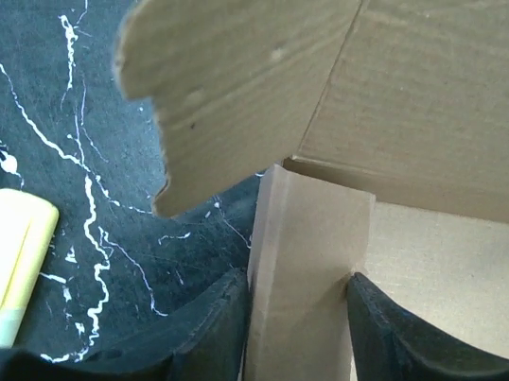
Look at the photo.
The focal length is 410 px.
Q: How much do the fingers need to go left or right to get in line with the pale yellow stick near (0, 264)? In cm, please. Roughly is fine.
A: Left by 11 centimeters
